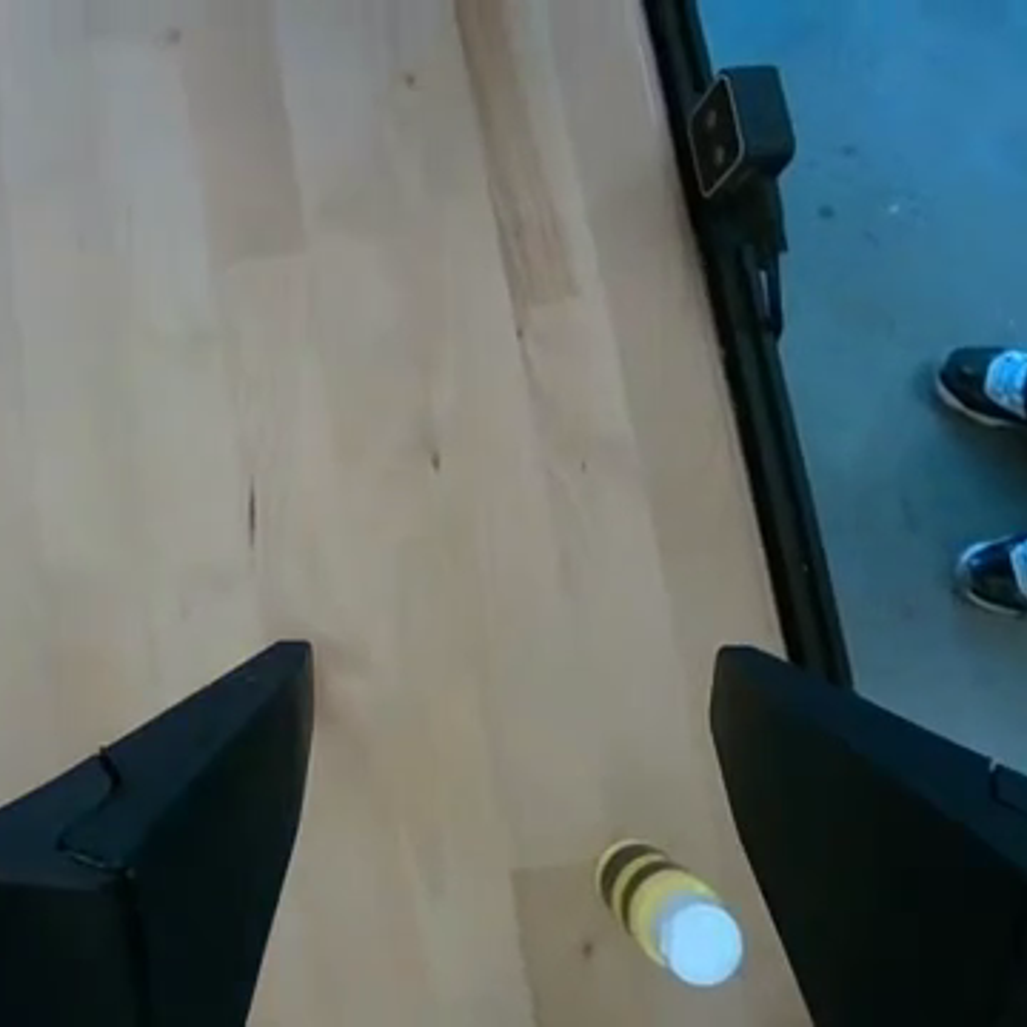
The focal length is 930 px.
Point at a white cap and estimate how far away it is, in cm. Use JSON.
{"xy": [703, 945], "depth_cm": 31.2}
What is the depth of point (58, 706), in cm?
41.3
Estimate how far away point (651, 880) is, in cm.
34.7
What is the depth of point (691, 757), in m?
0.42
